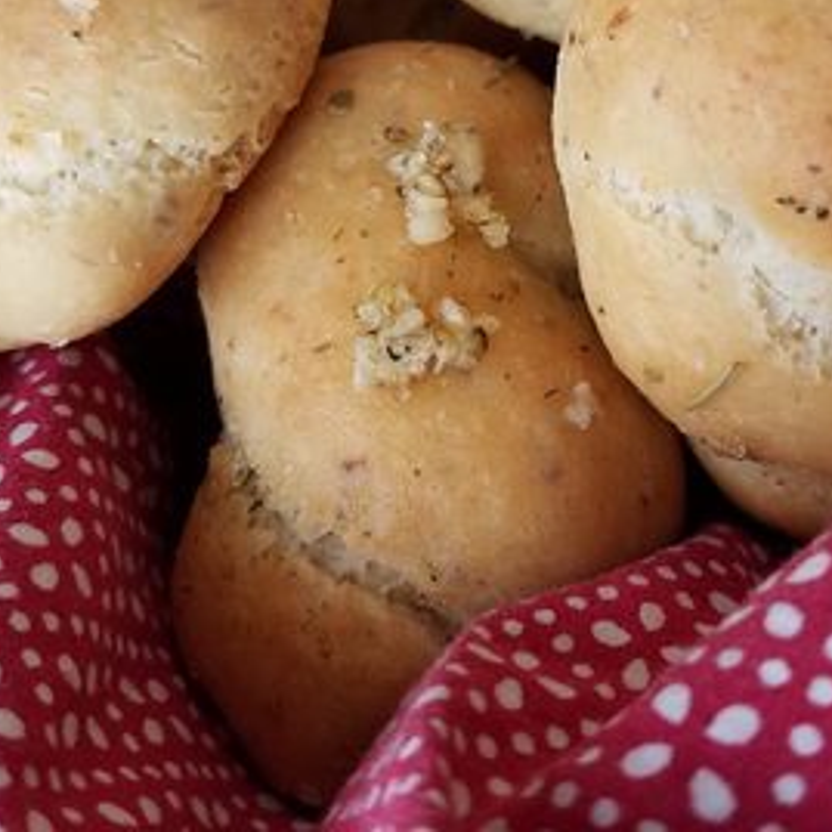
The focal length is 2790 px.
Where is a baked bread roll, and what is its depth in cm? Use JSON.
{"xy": [397, 403], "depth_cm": 36.0}
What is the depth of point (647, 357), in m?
0.355
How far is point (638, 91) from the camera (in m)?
0.343
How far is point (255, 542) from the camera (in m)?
0.367
